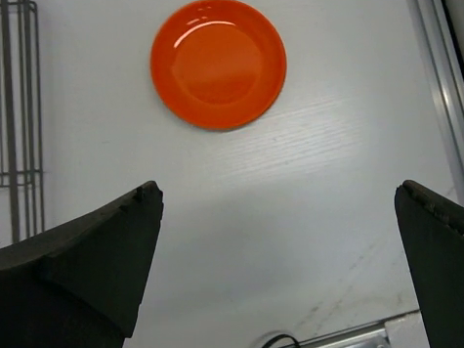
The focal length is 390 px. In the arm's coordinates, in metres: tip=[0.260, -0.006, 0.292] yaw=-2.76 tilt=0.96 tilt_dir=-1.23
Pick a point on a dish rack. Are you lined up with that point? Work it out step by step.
Dish rack: pixel (5, 209)
Spot straight below the gripper: (266, 178)
Offset right in the image ≈ -0.292 m
Offset up in the image ≈ -0.032 m
Image right, in the arm's axes = (cos(yaw), sin(yaw)) = (cos(-2.76), sin(-2.76)) = (-0.928, -0.372)
Image up, in the arm's axes = (-sin(yaw), cos(yaw)) = (0.372, -0.928)
Move = offset right × image right + offset up × image up = -0.292 × (-0.928, -0.372) + (-0.032) × (0.372, -0.928) = (0.259, 0.138) m
Goal = tip + move = (0.260, -0.006) + (0.259, 0.138) = (0.519, 0.132) m
Distance to move = √(0.259² + 0.138²) = 0.293 m
Lined up (within 0.02 m)? 0.293 ≥ 0.02, so no
